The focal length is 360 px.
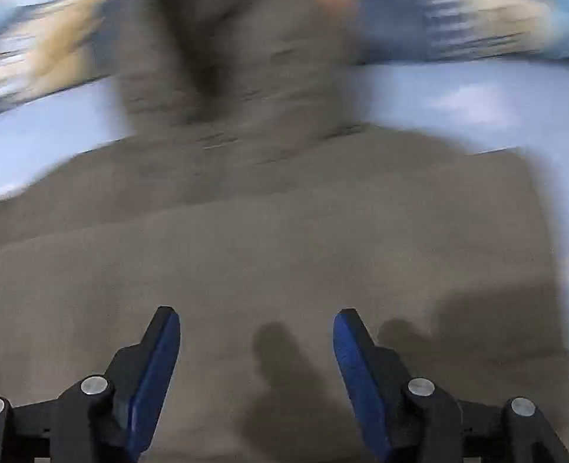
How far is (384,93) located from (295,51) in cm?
15.2

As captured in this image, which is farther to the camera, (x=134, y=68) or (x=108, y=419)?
(x=134, y=68)

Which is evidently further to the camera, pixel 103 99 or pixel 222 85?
pixel 103 99

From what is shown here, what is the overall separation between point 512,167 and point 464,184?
1.50 inches

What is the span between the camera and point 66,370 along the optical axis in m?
0.181

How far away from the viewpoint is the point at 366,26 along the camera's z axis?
1.305 feet

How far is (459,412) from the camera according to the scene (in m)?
0.068

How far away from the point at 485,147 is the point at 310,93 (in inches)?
7.29

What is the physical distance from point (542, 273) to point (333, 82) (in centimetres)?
21.5

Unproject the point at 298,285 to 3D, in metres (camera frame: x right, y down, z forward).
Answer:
(0.008, 0.032, 0.212)

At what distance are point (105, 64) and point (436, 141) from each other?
520 millimetres

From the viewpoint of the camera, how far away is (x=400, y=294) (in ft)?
0.635

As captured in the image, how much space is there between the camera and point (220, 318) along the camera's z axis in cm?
20.2

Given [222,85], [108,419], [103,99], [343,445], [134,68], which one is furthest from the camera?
[103,99]

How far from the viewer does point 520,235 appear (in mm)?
177

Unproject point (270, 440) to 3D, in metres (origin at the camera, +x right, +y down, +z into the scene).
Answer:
(-0.005, 0.101, 0.153)

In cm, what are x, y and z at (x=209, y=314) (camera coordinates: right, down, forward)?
(-4.3, 4.8, 20.5)

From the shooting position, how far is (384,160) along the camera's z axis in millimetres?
269

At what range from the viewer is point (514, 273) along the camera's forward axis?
16.7 cm

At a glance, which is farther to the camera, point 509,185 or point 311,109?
point 311,109

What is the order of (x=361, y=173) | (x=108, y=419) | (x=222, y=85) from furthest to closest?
(x=222, y=85) > (x=361, y=173) > (x=108, y=419)

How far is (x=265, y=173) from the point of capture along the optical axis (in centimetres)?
27.6

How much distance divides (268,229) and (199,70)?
0.202 metres
